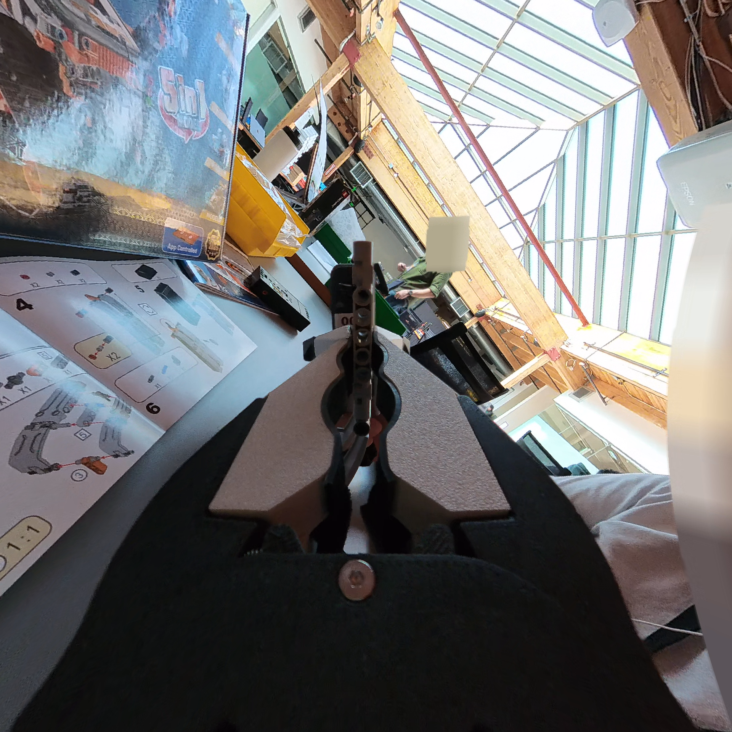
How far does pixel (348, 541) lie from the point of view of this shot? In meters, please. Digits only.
0.259
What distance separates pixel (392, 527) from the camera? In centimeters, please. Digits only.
30.6
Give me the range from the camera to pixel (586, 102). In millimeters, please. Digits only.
4814
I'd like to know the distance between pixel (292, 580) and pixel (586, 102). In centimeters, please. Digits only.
721.2
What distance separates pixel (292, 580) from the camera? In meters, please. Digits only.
0.050
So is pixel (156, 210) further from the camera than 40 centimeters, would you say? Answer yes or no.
No.
